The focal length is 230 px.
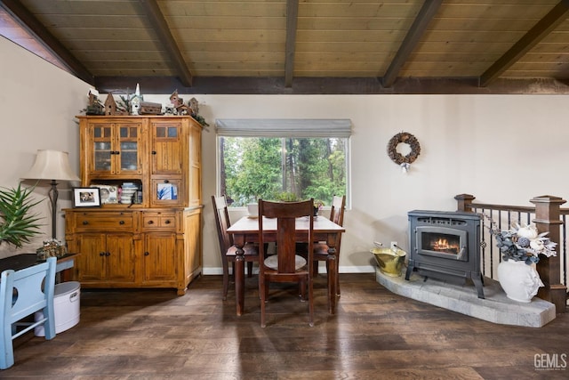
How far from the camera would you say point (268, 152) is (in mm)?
3348

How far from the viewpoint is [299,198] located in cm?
319

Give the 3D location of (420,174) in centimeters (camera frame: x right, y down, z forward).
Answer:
(191, -21, 327)

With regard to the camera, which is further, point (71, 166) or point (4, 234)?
point (71, 166)

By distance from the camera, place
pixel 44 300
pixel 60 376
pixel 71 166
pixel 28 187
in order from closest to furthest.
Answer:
1. pixel 60 376
2. pixel 44 300
3. pixel 28 187
4. pixel 71 166

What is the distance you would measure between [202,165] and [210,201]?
52 centimetres

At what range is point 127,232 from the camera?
2.53 m

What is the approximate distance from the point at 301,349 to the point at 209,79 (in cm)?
327

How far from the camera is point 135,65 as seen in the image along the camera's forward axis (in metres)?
3.03

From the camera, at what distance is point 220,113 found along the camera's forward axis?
3.23 m

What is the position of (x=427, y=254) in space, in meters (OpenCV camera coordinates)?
(1.54, 0.70, 2.53)

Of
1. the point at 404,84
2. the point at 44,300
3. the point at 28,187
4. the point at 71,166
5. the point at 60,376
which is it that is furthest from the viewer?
the point at 404,84

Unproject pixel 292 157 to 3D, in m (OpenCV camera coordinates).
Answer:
(0.11, -0.47, 3.36)

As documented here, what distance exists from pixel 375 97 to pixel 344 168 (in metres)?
1.08

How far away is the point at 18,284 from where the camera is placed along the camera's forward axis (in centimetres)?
159

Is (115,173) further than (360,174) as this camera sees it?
No

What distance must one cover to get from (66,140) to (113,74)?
3.59 ft

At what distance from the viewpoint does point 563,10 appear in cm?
228

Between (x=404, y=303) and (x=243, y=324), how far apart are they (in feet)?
5.21

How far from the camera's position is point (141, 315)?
2.14m

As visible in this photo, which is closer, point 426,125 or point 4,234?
point 4,234

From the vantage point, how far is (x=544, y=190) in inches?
128

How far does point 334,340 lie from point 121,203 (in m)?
2.58
